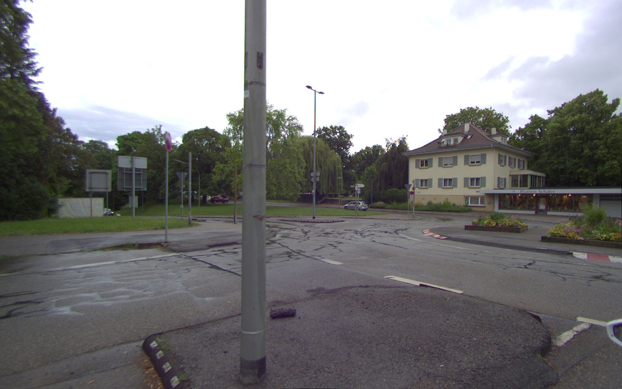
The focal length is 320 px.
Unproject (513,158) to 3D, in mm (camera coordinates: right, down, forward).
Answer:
(31435, -5761, 49997)

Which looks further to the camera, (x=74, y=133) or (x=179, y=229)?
(x=74, y=133)

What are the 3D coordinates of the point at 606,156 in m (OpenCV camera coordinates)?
(41.78, -5.59, 45.52)

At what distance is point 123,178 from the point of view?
25.0 metres

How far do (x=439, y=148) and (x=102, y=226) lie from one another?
1856 inches

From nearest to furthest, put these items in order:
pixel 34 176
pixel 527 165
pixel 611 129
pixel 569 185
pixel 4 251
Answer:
pixel 4 251 → pixel 34 176 → pixel 569 185 → pixel 611 129 → pixel 527 165

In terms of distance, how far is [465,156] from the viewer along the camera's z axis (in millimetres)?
47148

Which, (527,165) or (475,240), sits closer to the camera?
(475,240)

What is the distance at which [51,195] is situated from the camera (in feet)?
78.7

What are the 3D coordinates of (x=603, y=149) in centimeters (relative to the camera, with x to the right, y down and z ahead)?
(4181, -658, 4606)

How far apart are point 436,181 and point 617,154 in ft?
82.0

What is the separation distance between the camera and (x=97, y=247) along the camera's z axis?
9559 millimetres

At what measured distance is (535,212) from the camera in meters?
37.5

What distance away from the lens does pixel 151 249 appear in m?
9.12

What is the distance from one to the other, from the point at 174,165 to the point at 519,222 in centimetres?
5571

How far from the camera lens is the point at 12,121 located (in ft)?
31.3

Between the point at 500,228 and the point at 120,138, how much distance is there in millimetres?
80958

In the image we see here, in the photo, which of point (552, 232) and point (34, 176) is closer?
point (552, 232)

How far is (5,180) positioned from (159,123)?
182ft

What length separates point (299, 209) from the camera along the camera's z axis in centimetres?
3817

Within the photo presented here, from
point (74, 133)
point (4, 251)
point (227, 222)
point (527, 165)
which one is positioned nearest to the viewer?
point (4, 251)

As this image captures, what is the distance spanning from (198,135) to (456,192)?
150ft

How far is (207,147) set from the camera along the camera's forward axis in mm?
59522
